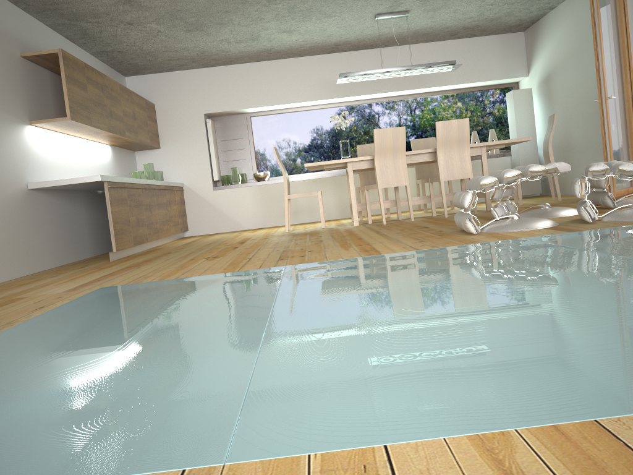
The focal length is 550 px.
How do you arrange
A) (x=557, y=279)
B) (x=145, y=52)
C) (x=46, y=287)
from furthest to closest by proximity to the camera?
(x=145, y=52) → (x=46, y=287) → (x=557, y=279)

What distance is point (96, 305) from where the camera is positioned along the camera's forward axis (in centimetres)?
258

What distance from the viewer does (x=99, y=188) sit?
604 centimetres

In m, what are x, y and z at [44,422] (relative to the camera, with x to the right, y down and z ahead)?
(-0.56, 0.41, 1.13)

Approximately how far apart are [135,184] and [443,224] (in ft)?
10.8

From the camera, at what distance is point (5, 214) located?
448 cm

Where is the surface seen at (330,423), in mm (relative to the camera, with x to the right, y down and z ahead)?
(24, 354, 957)

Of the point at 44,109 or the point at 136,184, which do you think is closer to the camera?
the point at 44,109

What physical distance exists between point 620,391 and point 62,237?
17.8 ft

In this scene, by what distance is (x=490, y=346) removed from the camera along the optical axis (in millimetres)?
1283

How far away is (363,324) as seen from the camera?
164cm

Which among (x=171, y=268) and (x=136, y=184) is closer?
(x=171, y=268)

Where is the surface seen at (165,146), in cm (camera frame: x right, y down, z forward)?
(-225, -111, 815)

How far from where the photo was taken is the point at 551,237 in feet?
10.3

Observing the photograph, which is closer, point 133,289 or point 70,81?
point 133,289

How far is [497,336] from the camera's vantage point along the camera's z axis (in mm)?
1353

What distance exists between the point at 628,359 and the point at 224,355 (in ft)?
3.12

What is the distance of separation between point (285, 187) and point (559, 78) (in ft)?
12.9

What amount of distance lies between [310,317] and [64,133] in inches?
194

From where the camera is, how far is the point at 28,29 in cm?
524

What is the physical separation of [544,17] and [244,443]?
7917 millimetres

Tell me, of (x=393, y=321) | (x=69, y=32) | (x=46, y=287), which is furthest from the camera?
(x=69, y=32)

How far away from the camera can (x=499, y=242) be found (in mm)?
3214
